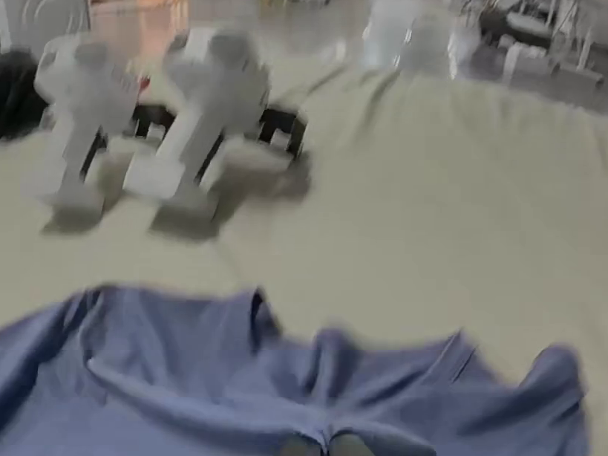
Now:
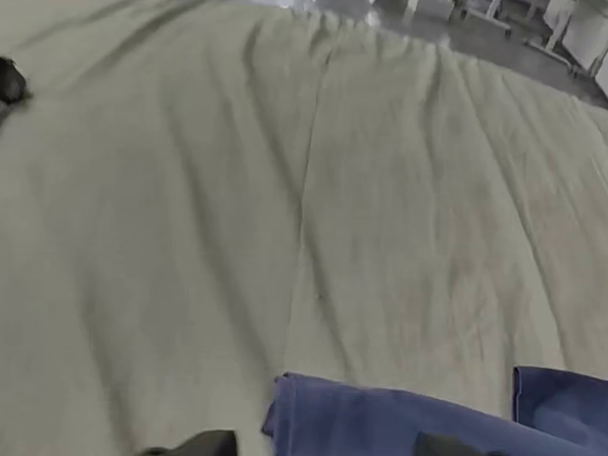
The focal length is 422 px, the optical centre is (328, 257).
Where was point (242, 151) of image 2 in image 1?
[512, 203]
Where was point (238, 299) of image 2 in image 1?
[565, 300]
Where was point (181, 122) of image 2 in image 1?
[458, 180]
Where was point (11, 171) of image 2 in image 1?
[346, 212]
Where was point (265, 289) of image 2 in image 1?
[576, 294]
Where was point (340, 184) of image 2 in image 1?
[583, 226]
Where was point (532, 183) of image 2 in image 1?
out of view
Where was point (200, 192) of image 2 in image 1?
[504, 232]
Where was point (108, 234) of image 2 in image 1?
[460, 259]
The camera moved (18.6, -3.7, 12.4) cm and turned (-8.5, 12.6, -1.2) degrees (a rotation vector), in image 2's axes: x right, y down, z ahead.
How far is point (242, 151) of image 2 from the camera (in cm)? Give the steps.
In image 1: (512, 203)
Lens distortion: too large to triangulate
Depth by eye ≈ 35.3 cm
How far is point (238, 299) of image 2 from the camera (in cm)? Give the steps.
In image 1: (565, 300)
Lens distortion: too large to triangulate
Depth by eye ≈ 25.3 cm
